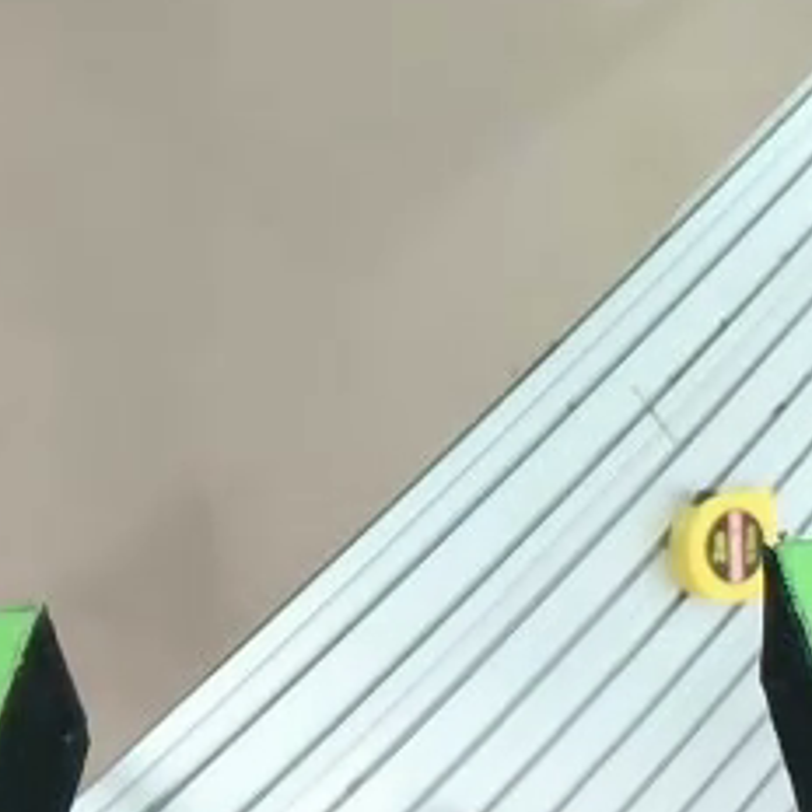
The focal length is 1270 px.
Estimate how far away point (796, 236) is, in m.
0.715
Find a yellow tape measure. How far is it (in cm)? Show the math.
Position in the image: (722, 533)
Endpoints: (717, 491), (730, 603)
Span in pixels = sqrt((730 - 717)**2 + (603 - 491)**2) = 113 px
True span ~ 6.0 cm
Distance = focal length * true span / span in pixels = 1270 * 6.0 / 113 = 67.4 cm
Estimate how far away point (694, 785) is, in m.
0.641
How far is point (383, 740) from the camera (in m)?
0.581
